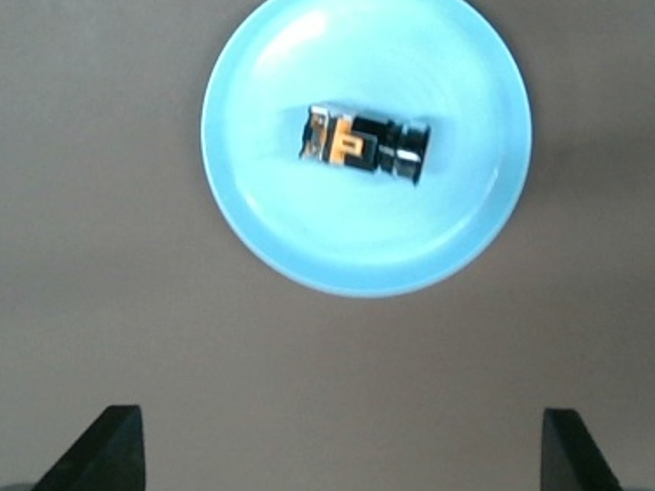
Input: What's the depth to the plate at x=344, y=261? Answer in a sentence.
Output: From the lens, the plate at x=344, y=261 is about 410 mm away.
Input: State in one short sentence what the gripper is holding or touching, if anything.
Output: The gripper isn't holding or touching anything.
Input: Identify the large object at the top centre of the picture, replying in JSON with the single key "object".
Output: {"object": "light blue plate"}
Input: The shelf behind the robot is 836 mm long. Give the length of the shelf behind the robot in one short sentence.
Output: The shelf behind the robot is 836 mm long.
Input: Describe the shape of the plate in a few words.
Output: Round, with a raised rim.
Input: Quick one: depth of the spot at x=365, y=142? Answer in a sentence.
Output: The distance from the camera to the spot at x=365, y=142 is 354 mm.
